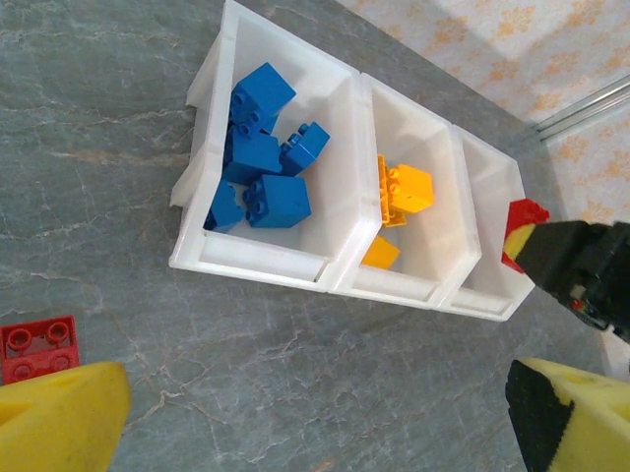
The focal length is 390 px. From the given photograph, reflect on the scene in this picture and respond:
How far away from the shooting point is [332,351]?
316mm

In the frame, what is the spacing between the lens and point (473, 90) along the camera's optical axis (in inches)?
25.19

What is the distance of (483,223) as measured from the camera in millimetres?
457

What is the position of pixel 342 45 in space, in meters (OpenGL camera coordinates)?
(0.038, 0.230, -0.462)

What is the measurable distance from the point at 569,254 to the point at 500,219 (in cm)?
15.8

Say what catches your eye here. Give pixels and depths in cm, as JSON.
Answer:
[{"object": "flat red brick", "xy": [38, 347], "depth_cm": 19.5}, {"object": "grey stone-patterned tabletop", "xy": [294, 365], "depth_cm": 29.3}]

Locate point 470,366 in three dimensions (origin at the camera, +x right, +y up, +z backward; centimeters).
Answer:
(17.0, -13.8, -40.9)

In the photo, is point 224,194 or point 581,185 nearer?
point 224,194

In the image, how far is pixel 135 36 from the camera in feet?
0.996

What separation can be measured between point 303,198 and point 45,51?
20.4 centimetres

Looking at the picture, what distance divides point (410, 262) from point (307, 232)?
122 mm

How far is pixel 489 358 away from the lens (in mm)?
432

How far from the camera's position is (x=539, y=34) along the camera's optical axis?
0.584 metres

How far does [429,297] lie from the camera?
0.346m

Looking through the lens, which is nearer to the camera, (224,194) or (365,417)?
(224,194)

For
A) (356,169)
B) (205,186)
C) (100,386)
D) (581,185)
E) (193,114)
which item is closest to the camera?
(100,386)

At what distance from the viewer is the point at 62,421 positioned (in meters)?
0.072

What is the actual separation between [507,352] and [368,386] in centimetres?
22.6
